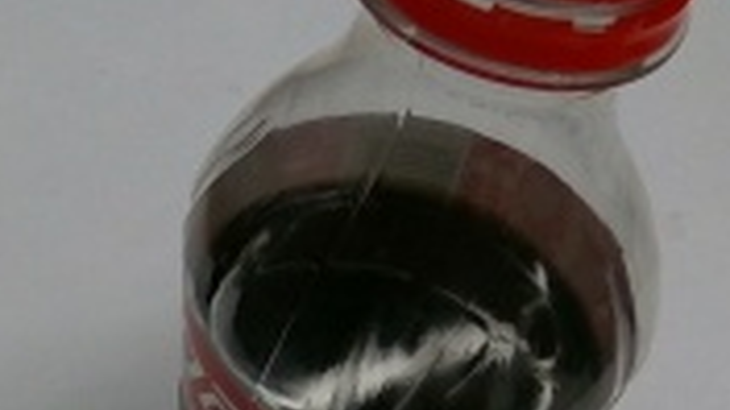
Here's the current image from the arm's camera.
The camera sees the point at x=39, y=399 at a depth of 20.2 centimeters.
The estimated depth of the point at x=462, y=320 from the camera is 11.5 centimeters.
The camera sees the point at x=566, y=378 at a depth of 11.7 centimeters.
